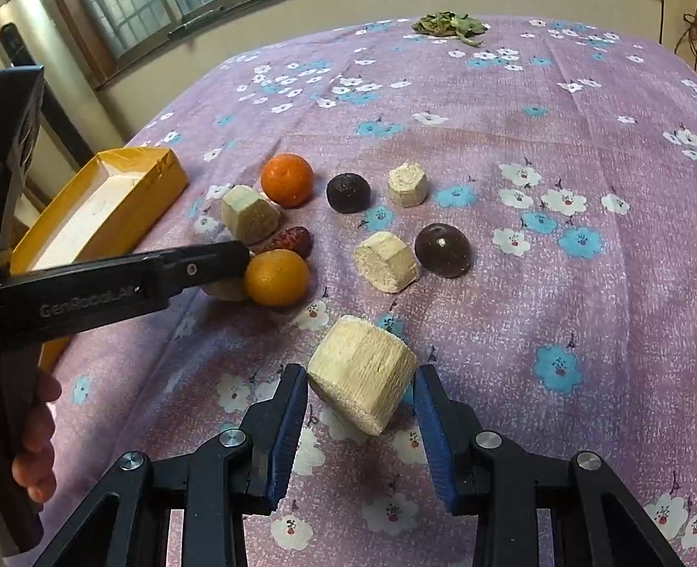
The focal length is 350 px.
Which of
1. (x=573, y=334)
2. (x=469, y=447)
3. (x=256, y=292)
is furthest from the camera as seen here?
(x=256, y=292)

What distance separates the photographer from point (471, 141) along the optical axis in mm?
215

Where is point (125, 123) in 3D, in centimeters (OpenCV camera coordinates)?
(-136.7, -97.0, 162.1)

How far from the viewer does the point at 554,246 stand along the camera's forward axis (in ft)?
0.505

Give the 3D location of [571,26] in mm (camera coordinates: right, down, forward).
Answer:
(358, -418, 352)

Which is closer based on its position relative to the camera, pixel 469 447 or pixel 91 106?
pixel 469 447

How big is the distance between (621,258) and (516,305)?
0.224 ft

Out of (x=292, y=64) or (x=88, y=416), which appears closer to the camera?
(x=88, y=416)

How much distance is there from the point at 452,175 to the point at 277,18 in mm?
1310

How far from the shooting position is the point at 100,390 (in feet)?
0.589

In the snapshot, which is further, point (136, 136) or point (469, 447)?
point (136, 136)

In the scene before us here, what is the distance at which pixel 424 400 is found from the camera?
102mm

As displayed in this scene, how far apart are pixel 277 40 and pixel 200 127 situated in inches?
41.45

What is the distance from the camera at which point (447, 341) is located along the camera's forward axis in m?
0.144

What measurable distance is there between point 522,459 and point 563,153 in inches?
8.29

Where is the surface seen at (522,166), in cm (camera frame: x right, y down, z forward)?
(11.1, -7.5, 19.3)

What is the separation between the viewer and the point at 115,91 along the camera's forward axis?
142.8 cm

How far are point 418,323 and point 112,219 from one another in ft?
0.836

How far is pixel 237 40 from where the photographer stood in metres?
1.130

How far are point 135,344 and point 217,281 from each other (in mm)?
92

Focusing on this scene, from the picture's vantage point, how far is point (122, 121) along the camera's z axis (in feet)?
5.264

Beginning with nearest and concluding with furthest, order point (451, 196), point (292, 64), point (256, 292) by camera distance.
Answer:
point (256, 292), point (451, 196), point (292, 64)

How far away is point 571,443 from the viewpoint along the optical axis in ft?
0.333
